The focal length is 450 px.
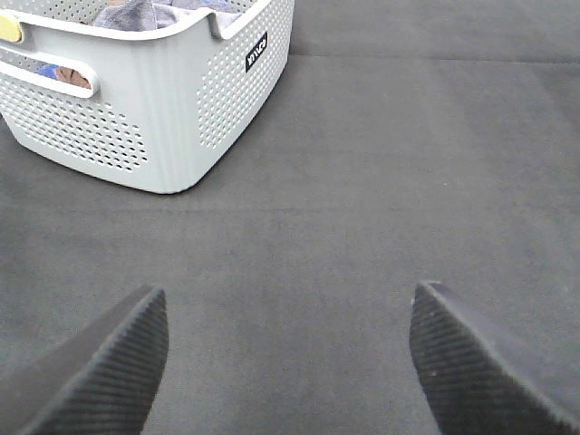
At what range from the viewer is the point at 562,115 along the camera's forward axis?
25.20 inches

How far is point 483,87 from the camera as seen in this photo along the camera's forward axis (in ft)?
2.218

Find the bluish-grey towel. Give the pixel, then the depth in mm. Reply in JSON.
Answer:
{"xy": [137, 14], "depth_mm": 519}

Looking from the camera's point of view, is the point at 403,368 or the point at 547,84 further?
the point at 547,84

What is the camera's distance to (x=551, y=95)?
67.5 cm

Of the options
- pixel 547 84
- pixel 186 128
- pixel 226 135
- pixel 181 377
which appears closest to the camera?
pixel 181 377

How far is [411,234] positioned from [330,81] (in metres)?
0.288

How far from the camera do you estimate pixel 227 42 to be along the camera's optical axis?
16.83 inches

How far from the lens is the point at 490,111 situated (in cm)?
63.4

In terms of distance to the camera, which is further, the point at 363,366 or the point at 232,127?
the point at 232,127

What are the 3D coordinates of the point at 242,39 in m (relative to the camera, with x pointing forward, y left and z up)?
(0.452, 0.046, 0.159)

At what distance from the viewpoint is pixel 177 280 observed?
415 mm

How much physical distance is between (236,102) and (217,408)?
1.009 feet

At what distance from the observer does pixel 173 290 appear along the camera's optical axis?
409 millimetres

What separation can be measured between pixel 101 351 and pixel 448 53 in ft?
2.511

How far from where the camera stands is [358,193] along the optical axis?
508mm

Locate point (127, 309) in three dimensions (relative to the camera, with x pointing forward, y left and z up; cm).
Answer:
(9.9, 3.5, -2.5)

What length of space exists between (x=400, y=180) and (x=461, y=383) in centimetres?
44.8
